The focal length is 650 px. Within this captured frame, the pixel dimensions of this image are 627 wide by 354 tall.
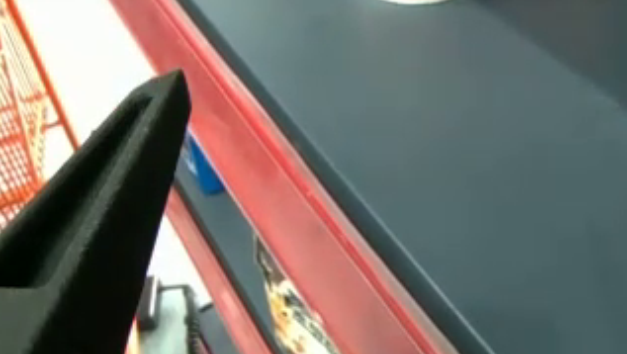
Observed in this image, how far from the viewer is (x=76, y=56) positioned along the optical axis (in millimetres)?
1703

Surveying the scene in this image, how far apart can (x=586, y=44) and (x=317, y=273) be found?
0.185 meters

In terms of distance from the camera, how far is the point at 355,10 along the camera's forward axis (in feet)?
1.208

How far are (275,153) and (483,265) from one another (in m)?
0.110

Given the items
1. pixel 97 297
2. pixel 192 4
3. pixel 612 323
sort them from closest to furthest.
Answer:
pixel 97 297 < pixel 612 323 < pixel 192 4

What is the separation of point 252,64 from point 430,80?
0.095 meters

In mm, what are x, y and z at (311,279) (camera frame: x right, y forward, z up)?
(0, 312, -47)

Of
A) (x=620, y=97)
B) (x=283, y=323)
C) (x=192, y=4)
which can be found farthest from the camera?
(x=283, y=323)

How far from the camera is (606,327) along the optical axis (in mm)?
233

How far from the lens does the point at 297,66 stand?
1.123 ft

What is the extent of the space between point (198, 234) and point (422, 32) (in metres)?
0.467

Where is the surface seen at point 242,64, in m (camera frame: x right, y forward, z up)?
(-0.037, 0.349, 0.061)

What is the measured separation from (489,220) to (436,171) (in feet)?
0.113

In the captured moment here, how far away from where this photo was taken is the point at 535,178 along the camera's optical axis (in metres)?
0.279

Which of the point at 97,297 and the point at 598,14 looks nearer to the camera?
the point at 97,297

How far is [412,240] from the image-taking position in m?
0.268

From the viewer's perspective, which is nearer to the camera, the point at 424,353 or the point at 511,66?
the point at 424,353

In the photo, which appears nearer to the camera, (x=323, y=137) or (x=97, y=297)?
(x=97, y=297)

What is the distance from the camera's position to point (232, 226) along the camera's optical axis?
0.750 meters

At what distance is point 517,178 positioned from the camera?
0.280 metres

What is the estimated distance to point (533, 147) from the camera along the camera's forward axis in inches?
11.40

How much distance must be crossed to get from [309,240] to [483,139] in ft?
0.304

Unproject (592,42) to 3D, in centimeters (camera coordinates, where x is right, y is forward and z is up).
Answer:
(15.1, 33.0, 7.2)
